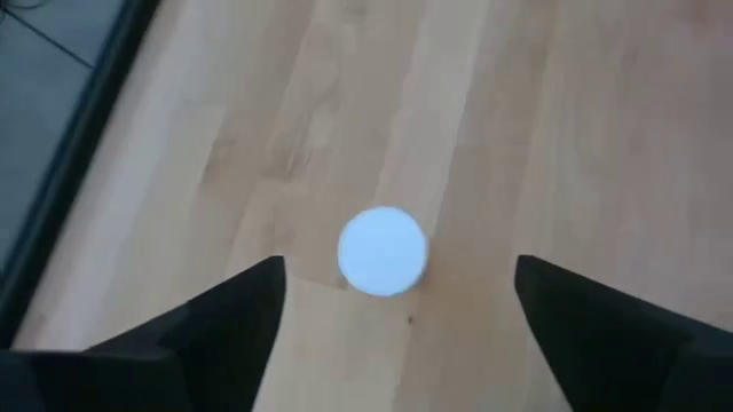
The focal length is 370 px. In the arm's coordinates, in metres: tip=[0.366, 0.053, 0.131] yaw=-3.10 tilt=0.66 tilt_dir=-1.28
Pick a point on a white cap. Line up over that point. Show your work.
White cap: at (383, 251)
Spot straight below the gripper: (425, 297)
Offset right in the image ≈ -0.016 m
Offset up in the image ≈ 0.019 m
Image right, in the arm's axes = (cos(yaw), sin(yaw)) = (cos(-3.10), sin(-3.10)) = (-0.999, -0.042)
Image up, in the arm's axes = (-sin(yaw), cos(yaw)) = (0.042, -0.999)
Move = offset right · image right + offset up · image up = -0.016 · (-0.999, -0.042) + 0.019 · (0.042, -0.999) = (0.017, -0.018) m
New position = tip + move = (0.366, 0.053) + (0.017, -0.018) = (0.383, 0.035) m
Distance to move = √(0.017² + (-0.018)²) = 0.025 m
Lined up before the move (within 0.02 m)? 0.025 ≥ 0.02, so no
